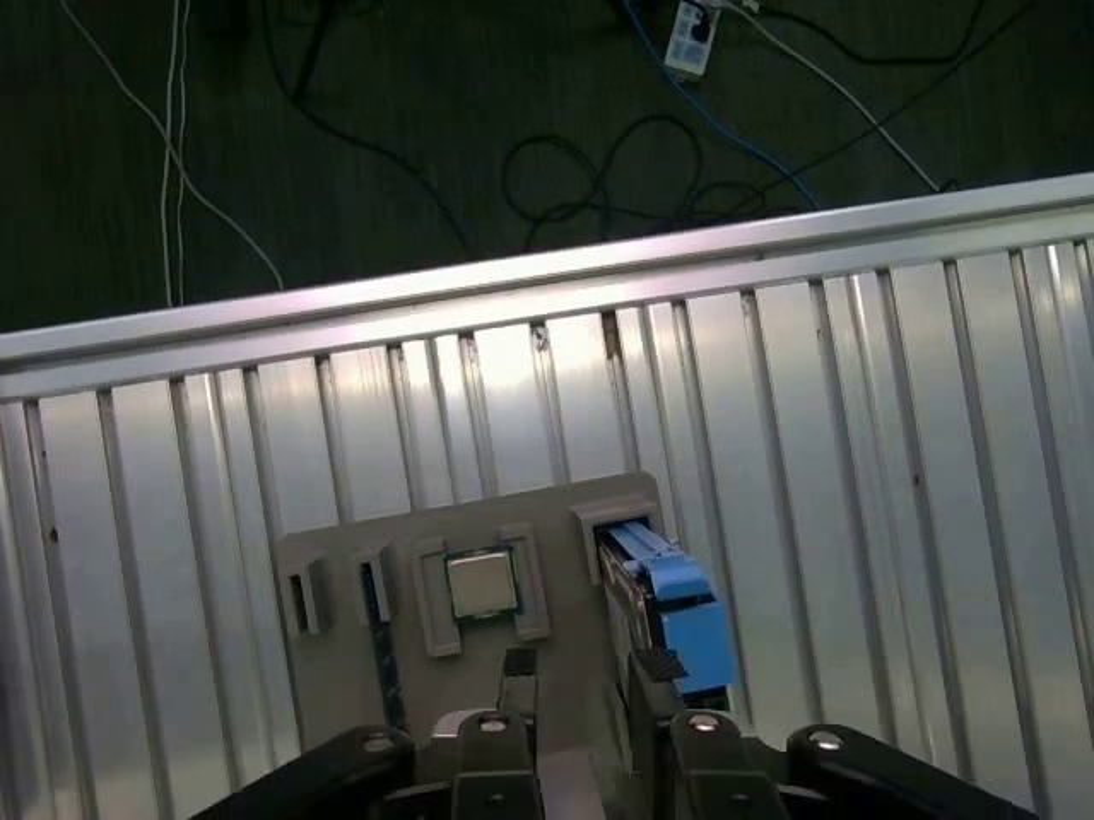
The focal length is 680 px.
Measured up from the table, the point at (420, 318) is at zero centimetres.
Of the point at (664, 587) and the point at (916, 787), the point at (916, 787) is higher.
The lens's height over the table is thirty-eight centimetres.
